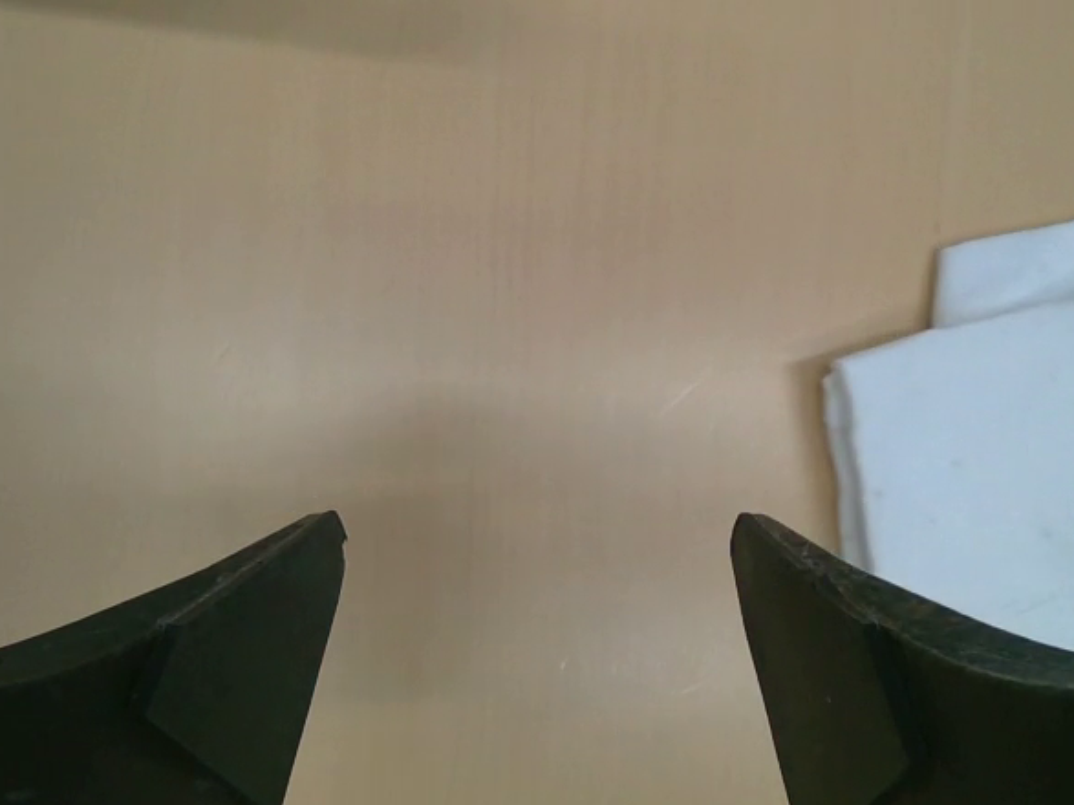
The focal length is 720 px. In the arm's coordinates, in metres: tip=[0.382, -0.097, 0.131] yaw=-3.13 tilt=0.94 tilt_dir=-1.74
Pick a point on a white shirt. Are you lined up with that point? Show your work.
White shirt: at (999, 460)
Going straight down, the gripper lands at: (475, 504)
Error right in the picture ≈ 0.214 m
Error up in the picture ≈ 0.016 m
Picture right, in the arm's axes = (cos(yaw), sin(yaw)) = (cos(-3.13), sin(-3.13)) = (-1.000, -0.012)
Picture up, in the arm's axes = (-sin(yaw), cos(yaw)) = (0.012, -1.000)
Move = error right × picture right + error up × picture up = 0.214 × (-1.000, -0.012) + 0.016 × (0.012, -1.000) = (-0.214, -0.019) m
New position = tip + move = (0.382, -0.097) + (-0.214, -0.019) = (0.168, -0.116) m
Distance to move = √((-0.214)² + (-0.019)²) = 0.215 m
Lined up (within 0.02 m)? 0.215 ≥ 0.02, so no
